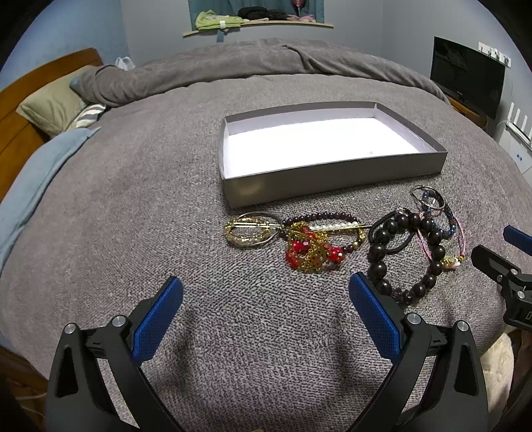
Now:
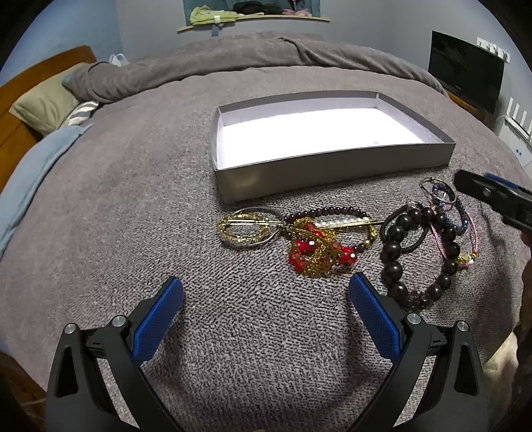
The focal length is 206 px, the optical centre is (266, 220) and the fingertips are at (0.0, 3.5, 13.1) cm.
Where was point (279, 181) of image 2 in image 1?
[280, 189]
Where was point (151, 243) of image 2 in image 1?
[164, 242]
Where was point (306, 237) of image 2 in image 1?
[301, 239]
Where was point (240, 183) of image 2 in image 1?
[245, 190]
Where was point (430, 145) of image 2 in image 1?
[422, 154]
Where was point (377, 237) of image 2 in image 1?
[365, 239]
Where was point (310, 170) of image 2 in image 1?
[307, 180]
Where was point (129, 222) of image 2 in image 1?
[143, 223]
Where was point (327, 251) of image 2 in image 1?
[318, 250]
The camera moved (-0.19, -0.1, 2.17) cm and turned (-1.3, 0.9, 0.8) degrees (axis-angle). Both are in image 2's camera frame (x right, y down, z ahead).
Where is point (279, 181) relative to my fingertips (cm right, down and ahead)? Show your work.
Match in image 1: (280, 189)
Lens distortion: small
Without the rotation = (280, 189) rotated by (1.3, -0.9, -0.8) degrees = (276, 184)
Shift in x = 276 − 279 = -3 px, too small to triangulate
Estimated depth ≈ 16.3 cm
Right of the camera = (x − centre x) × depth ÷ focal length = (279 − 266) × 16.3 ÷ 206 = 1.0 cm
Down from the camera = (y − centre y) × depth ÷ focal length = (181 − 220) × 16.3 ÷ 206 = -3.1 cm
From the fingertips = (right, down, depth) − fingertips = (1.0, -3.1, 16.3) − (0.0, 3.5, 13.1) = (1.0, -6.6, 3.2) cm
Is that point where the fingertips would close? no
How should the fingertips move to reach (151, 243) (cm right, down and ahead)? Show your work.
Match in image 1: (164, 242)
Lens distortion: too large to triangulate
Estimated depth ≈ 14.5 cm
Right of the camera ≈ -9.2 cm
Down from the camera ≈ 1.9 cm
From the fingertips = (right, down, depth) − fingertips = (-9.2, 1.9, 14.5) − (0.0, 3.5, 13.1) = (-9.2, -1.6, 1.4) cm
Is that point where the fingertips would close? no
